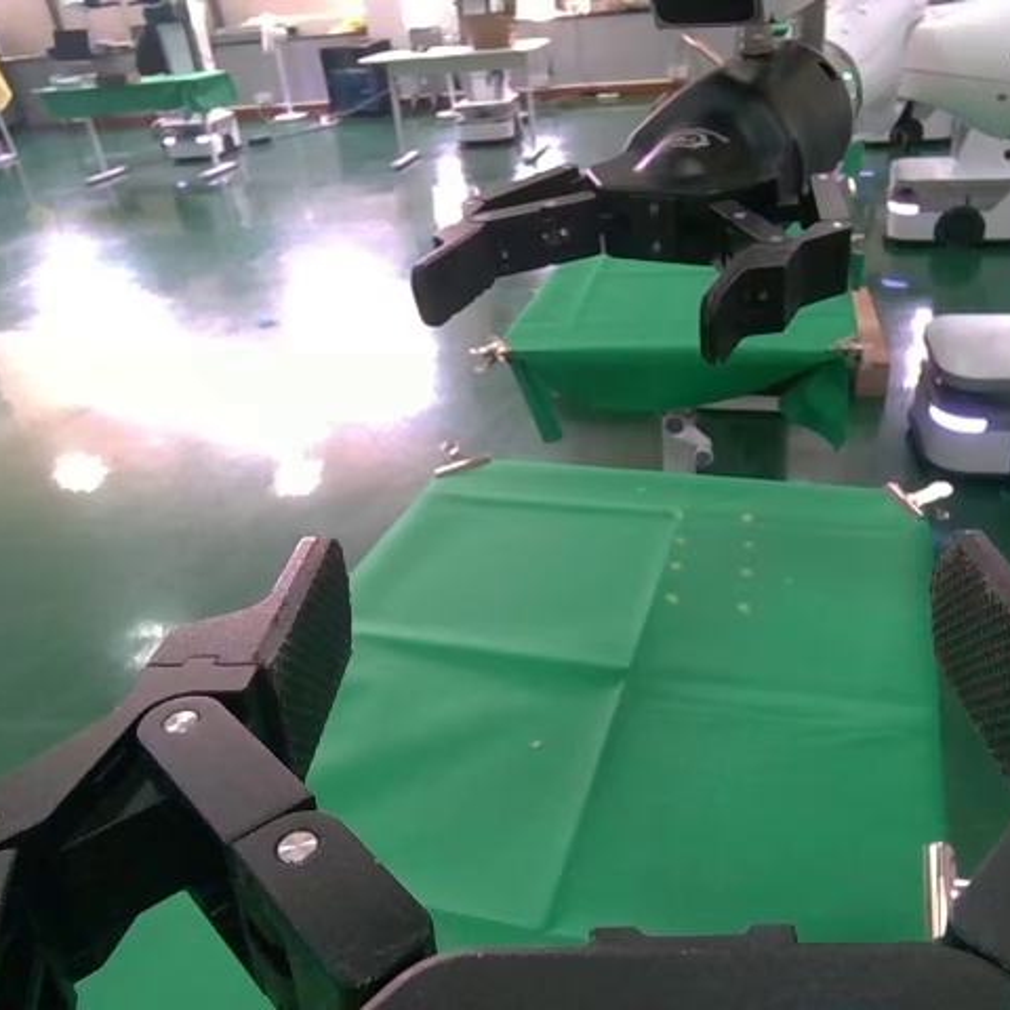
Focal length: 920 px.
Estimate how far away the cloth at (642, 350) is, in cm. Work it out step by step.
Real size ≈ 49.8 cm
Edges: (510, 348), (838, 353)
Apparent size = √((838 − 510)² + (353 − 348)²) = 328 px
Distance from the camera = focal length × real size / apparent size = 920 × 49.8 / 328 = 139.7 cm
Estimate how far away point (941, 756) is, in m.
0.709
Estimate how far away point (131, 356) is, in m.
2.928
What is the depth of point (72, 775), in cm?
9.9
